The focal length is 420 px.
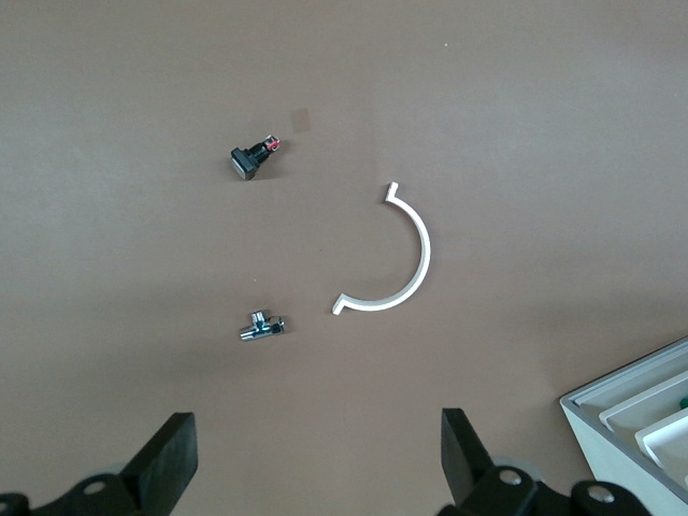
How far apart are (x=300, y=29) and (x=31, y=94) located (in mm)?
356

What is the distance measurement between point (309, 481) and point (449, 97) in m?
0.584

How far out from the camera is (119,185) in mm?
553

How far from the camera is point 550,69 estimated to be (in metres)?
0.552

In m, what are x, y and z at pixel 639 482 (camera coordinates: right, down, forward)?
(0.334, 0.251, 0.473)

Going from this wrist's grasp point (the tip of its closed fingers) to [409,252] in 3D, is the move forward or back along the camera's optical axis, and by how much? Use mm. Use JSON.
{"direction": "forward", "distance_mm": 414}

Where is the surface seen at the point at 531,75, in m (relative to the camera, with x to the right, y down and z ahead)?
(0.246, -0.250, 0.552)

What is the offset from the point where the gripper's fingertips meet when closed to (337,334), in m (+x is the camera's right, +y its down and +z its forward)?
(-0.004, 0.040, 0.427)

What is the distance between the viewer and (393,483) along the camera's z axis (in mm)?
625

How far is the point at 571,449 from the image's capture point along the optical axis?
62.7 centimetres

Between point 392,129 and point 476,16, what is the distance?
0.593 feet

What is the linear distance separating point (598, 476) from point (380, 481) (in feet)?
1.057

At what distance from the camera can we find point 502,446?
2.043 ft

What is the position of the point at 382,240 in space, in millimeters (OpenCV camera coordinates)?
(48, -31, 575)

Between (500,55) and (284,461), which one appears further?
(284,461)

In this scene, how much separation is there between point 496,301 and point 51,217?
62.2 cm

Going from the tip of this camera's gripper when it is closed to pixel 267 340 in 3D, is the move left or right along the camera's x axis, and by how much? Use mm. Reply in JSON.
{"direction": "left", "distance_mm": 103}

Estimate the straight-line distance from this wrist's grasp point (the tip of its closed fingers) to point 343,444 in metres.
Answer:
0.495

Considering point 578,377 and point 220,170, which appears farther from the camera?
point 578,377

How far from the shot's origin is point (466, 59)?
1.793 ft

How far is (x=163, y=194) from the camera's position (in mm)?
556

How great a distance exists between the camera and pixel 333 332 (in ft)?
1.937

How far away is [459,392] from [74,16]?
0.720 m

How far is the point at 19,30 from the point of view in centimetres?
52.3
